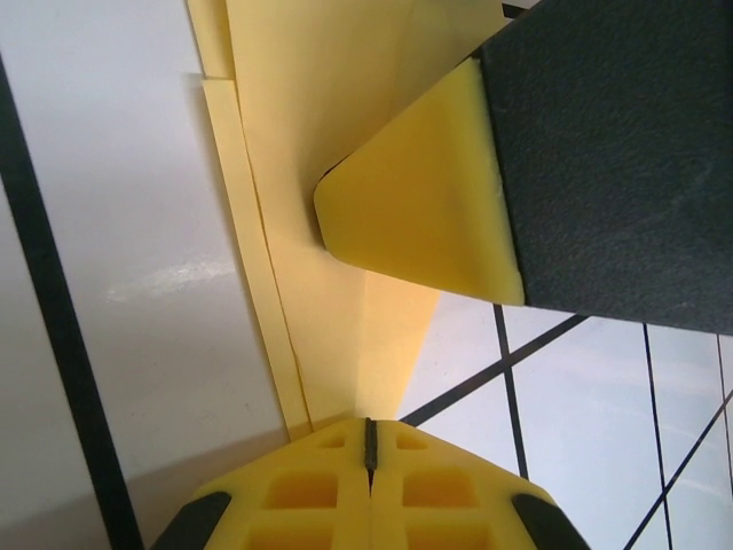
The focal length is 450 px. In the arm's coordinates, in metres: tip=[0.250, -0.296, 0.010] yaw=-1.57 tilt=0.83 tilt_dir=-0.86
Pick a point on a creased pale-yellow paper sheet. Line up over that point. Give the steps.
Creased pale-yellow paper sheet: pixel (324, 69)
Where the gripper would land: (358, 437)
Gap right in the image ≈ -0.010 m
Gap up in the image ≈ 0.076 m
Image right, in the arm's axes = (cos(yaw), sin(yaw)) = (cos(-1.57), sin(-1.57)) = (0.001, -1.000)
Image up, in the arm's axes = (-sin(yaw), cos(yaw)) = (1.000, 0.001)
Move = gap right × image right + gap up × image up = -0.010 × (0.001, -1.000) + 0.076 × (1.000, 0.001) = (0.076, 0.010) m
Goal = tip + move = (0.250, -0.296) + (0.076, 0.010) = (0.326, -0.286) m
Length of the move = √(0.076² + 0.010²) = 0.077 m
Lined up before moving (within 0.02 m)? 0.077 ≥ 0.02, so no
